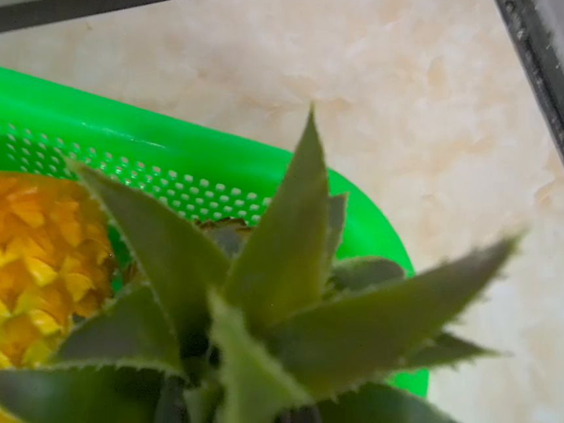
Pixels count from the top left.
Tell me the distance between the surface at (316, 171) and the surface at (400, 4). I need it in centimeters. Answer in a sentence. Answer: The direct distance between the surface at (316, 171) and the surface at (400, 4) works out to 28.4 cm.
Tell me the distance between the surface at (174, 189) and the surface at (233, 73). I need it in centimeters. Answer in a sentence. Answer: The direct distance between the surface at (174, 189) and the surface at (233, 73) works out to 10.3 cm.
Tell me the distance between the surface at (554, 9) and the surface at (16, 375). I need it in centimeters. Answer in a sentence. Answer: The direct distance between the surface at (554, 9) and the surface at (16, 375) works out to 46.3 cm.
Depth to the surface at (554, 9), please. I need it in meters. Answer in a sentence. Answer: The camera is separated from the surface at (554, 9) by 0.395 m.
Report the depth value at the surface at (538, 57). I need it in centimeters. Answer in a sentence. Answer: The surface at (538, 57) appears at a camera distance of 36.9 cm.
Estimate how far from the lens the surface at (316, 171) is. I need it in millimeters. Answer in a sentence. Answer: The camera is separated from the surface at (316, 171) by 78 mm.
